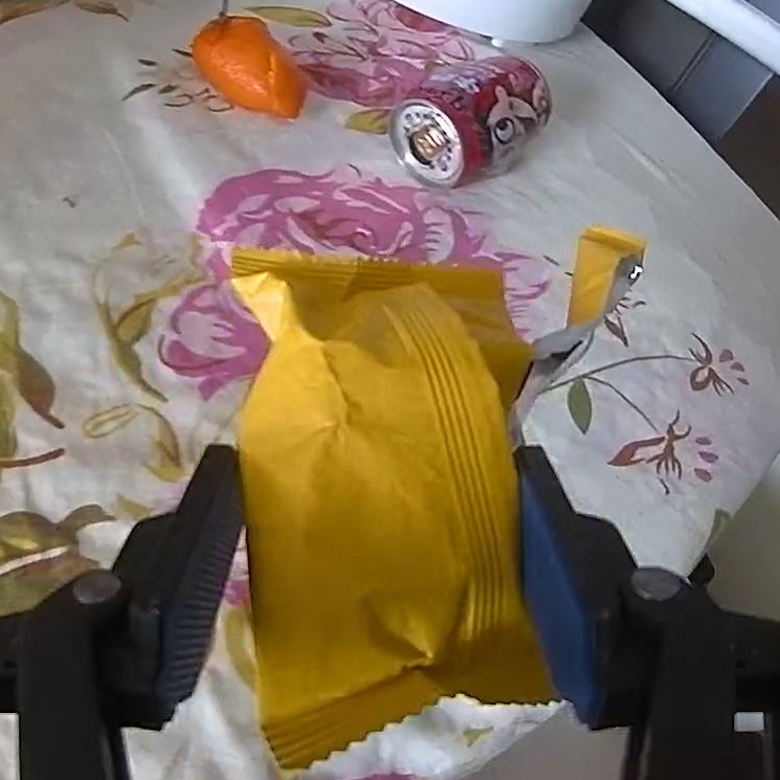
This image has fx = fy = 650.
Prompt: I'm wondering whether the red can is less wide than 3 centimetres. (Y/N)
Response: N

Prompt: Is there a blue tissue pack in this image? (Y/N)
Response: N

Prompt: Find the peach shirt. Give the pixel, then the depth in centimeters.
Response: Peach shirt not visible

